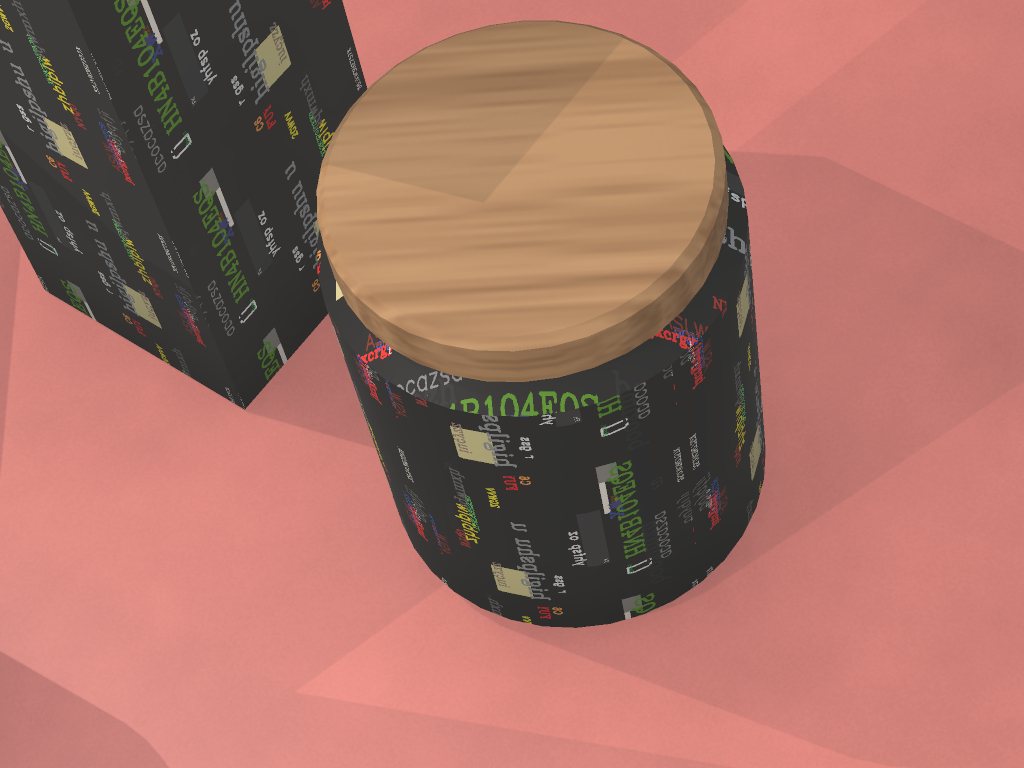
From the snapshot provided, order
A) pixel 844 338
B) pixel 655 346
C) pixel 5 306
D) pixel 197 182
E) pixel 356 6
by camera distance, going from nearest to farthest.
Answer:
pixel 655 346 → pixel 197 182 → pixel 844 338 → pixel 5 306 → pixel 356 6

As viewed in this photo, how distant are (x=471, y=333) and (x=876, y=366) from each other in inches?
6.19

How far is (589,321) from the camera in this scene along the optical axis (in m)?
0.442

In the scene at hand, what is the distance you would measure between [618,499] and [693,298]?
0.169 ft

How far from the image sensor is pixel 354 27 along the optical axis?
0.648m

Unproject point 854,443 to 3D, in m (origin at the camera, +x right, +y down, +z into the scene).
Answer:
(0.082, 0.014, 0.557)

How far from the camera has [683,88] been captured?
468mm

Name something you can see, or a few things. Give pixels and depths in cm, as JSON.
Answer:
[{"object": "jar", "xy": [548, 318], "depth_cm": 44.3}]

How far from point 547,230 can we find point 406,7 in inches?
8.35

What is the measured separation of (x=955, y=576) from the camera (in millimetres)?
535

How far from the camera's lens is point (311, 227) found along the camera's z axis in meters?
0.570

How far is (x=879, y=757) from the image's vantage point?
1.686ft

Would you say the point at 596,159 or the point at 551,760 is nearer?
the point at 596,159

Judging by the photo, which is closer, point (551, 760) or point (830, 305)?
point (551, 760)

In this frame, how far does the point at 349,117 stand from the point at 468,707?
0.467 ft

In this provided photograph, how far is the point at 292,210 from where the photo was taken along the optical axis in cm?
55.9

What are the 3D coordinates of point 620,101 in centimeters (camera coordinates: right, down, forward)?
(2.2, -5.7, 46.9)

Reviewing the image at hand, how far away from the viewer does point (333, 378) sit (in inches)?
23.08
